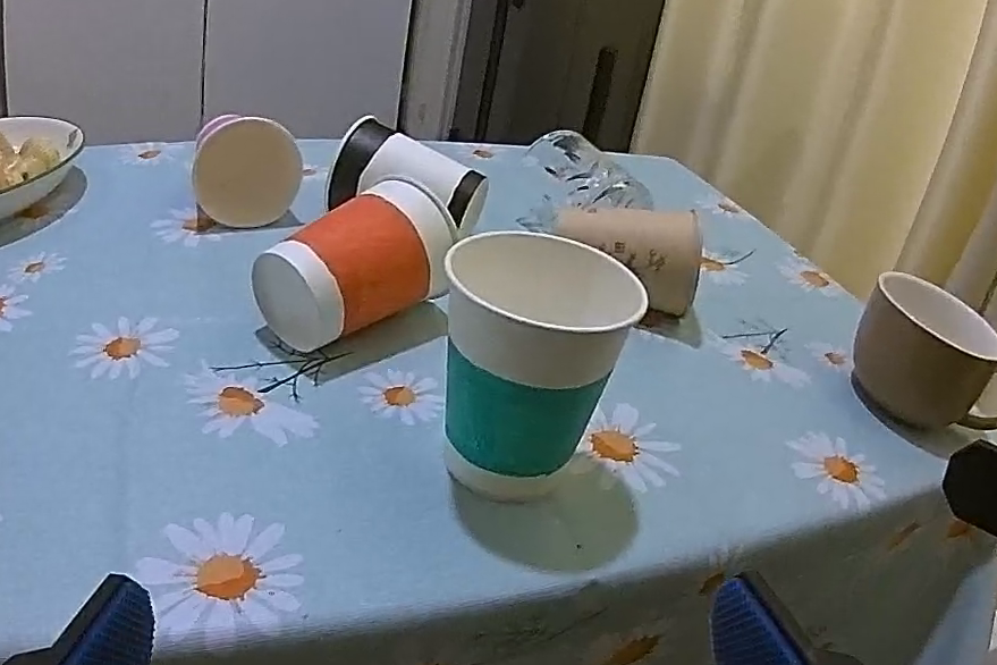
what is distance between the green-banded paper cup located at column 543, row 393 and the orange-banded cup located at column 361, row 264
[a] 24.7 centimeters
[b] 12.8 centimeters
[b] 12.8 centimeters
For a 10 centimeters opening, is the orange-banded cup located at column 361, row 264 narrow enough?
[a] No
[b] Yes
[b] Yes
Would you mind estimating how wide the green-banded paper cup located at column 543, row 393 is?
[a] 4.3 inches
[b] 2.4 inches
[b] 2.4 inches
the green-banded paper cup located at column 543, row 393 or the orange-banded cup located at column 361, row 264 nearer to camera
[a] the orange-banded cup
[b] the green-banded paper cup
[b] the green-banded paper cup
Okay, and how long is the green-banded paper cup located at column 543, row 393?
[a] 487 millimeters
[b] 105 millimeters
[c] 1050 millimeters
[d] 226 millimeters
[b] 105 millimeters
